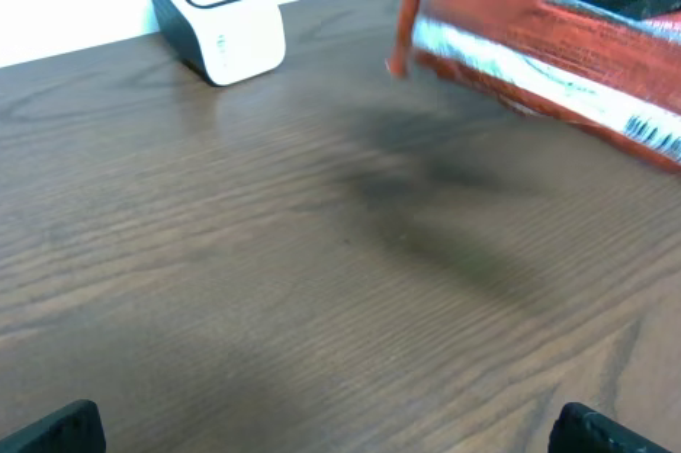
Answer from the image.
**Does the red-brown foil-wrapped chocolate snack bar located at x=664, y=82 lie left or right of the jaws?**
right

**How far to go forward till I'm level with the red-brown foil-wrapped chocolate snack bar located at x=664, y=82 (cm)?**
7.5

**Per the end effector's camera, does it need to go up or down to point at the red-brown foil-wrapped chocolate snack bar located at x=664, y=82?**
up

